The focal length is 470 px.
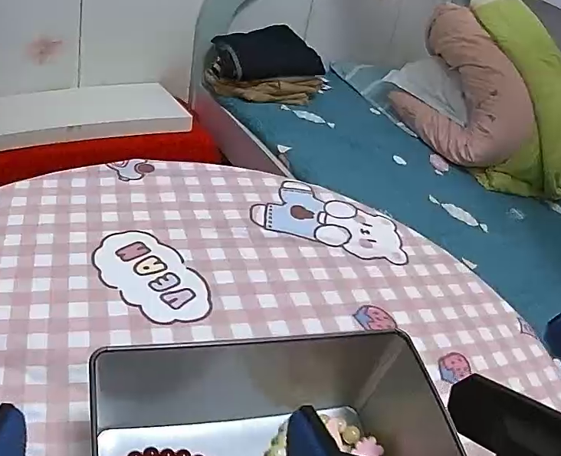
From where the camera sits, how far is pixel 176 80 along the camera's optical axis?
4.923ft

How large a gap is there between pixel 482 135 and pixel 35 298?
4.274 ft

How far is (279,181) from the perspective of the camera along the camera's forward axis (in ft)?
1.429

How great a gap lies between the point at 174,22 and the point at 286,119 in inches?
19.40

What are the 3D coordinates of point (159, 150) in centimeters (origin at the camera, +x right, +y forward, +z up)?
(-32.1, 123.9, 21.4)

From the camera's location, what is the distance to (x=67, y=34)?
1229 millimetres

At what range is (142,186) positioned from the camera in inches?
14.97

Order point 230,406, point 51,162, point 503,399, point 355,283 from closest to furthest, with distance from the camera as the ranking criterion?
point 503,399 → point 230,406 → point 355,283 → point 51,162

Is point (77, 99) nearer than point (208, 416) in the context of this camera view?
No

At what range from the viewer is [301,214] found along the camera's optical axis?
0.399 metres

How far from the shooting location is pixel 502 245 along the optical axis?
1.065 meters

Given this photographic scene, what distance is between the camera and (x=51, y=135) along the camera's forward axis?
43.61 inches

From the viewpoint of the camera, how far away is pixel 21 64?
1.202 metres

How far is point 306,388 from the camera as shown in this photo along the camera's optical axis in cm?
22.3

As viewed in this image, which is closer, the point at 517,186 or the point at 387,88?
the point at 517,186

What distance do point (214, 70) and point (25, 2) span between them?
606 millimetres

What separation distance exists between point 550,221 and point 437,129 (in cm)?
45.1

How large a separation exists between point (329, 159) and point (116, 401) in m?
1.028

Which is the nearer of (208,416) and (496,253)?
(208,416)

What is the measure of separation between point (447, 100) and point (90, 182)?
129.9cm

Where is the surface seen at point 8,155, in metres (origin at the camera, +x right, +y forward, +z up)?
(-0.668, 1.033, 0.201)

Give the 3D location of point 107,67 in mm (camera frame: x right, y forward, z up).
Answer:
(-513, 1355, 523)

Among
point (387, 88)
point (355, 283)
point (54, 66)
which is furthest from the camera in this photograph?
point (387, 88)
